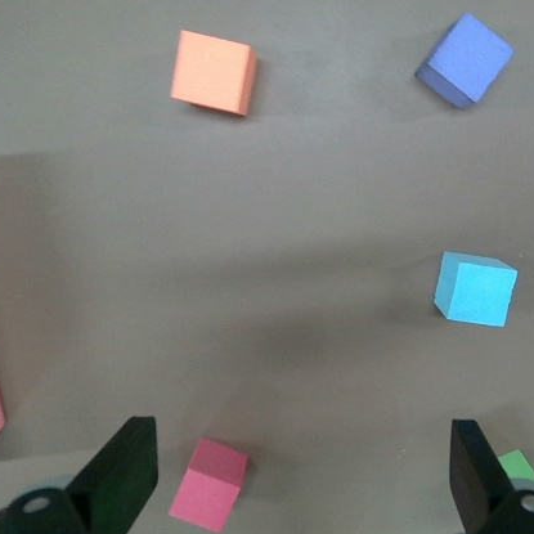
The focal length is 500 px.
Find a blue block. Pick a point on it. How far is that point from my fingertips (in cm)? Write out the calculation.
Where the fingertips would meet: at (305, 430), depth ~ 16.4 cm
Blue block: at (469, 57), depth ~ 45.1 cm
Forward = object depth - fingertip depth = 45.1 - 16.4 = 28.7 cm
Right of the fingertips ~ 13.0 cm
Down from the fingertips ~ -23.0 cm
Distance = sqrt(forward**2 + right**2 + down**2) = sqrt(28.7**2 + 13.0**2 + (-23.0)**2) = 39.0 cm
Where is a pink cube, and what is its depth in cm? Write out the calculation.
Pixel: (211, 484)
Opposite edges: (185, 475), (235, 496)
Size in pixels = sqrt((235 - 185)**2 + (496 - 475)**2) = 54 px
True size ~ 5.6 cm
Distance = focal length * true size / size in pixels = 500 * 5.6 / 54 = 51.9 cm
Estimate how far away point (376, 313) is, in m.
0.552
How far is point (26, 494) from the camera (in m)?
0.103
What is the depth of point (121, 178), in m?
0.512
